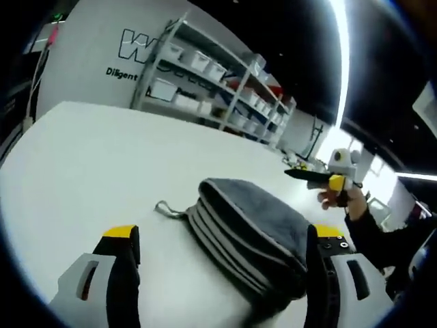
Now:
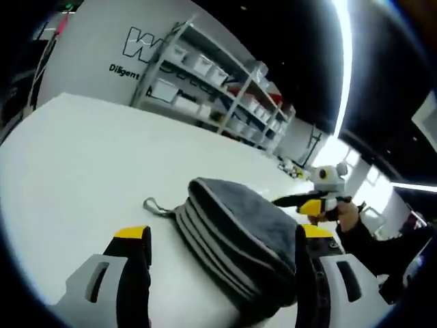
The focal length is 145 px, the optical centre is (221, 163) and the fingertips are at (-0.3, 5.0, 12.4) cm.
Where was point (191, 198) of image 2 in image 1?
[202, 199]
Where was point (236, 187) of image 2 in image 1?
[245, 185]
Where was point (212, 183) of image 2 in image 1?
[221, 183]
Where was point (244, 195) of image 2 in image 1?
[253, 193]
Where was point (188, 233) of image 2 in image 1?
[201, 233]
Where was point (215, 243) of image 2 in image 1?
[228, 242]
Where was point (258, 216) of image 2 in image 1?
[267, 213]
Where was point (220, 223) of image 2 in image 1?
[232, 221]
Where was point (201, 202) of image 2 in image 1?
[212, 202]
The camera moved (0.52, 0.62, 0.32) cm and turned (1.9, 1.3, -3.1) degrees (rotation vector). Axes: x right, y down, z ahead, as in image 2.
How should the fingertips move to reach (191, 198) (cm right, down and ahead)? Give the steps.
Same point in image 1: (202, 199)
Lens distortion: small
Corrected for the turn = (202, 199) rotated by (-1.9, -1.3, 3.1) degrees = (196, 203)
Disparity in x = 196 - 191 = 5 px, too small to triangulate
Depth by eye ~ 16.5 cm
Right of the camera = (x - centre x) * depth / focal length = (191 - 221) * 16.5 / 145 = -3.4 cm
Down from the camera = (y - centre y) * depth / focal length = (198 - 163) * 16.5 / 145 = 4.0 cm
From the fingertips = (right, down, depth) - fingertips = (-3.4, 4.0, 16.5) - (-0.3, 5.0, 12.4) = (-3.1, -1.0, 4.1) cm
Between the fingers? no
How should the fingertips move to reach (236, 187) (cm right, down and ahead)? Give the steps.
Same point in image 1: (245, 185)
Lens distortion: small
Corrected for the turn = (245, 185) rotated by (-1.9, -1.3, 3.1) degrees = (240, 191)
Disparity in x = 240 - 236 = 4 px, too small to triangulate
Depth by eye ~ 20.8 cm
Right of the camera = (x - centre x) * depth / focal length = (236 - 221) * 20.8 / 145 = 2.2 cm
Down from the camera = (y - centre y) * depth / focal length = (187 - 163) * 20.8 / 145 = 3.4 cm
From the fingertips = (right, down, depth) - fingertips = (2.2, 3.4, 20.8) - (-0.3, 5.0, 12.4) = (2.5, -1.6, 8.4) cm
Between the fingers? no
